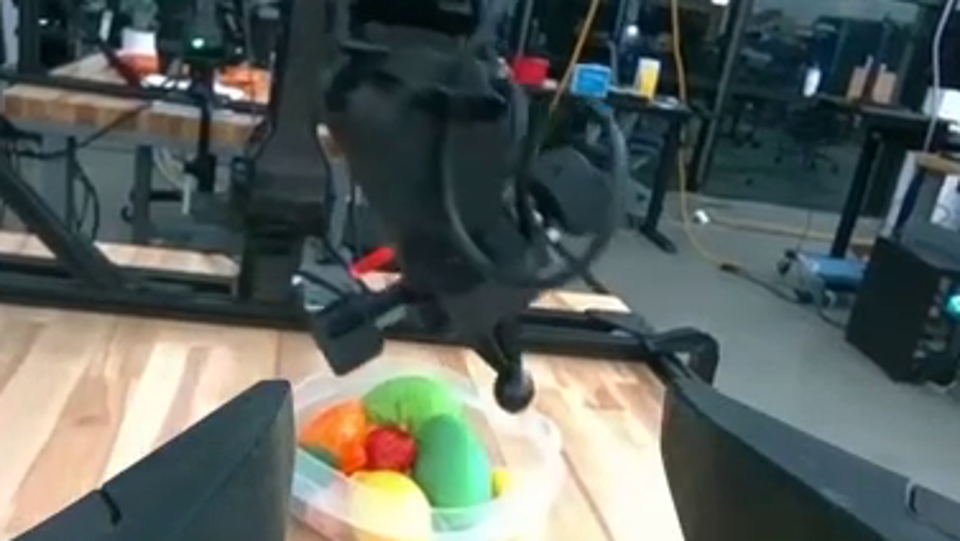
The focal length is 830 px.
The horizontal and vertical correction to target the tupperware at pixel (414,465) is seventeen millimetres to the left and two hundred seventeen millimetres down.
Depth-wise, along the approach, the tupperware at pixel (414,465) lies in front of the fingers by three hundred seventeen millimetres.
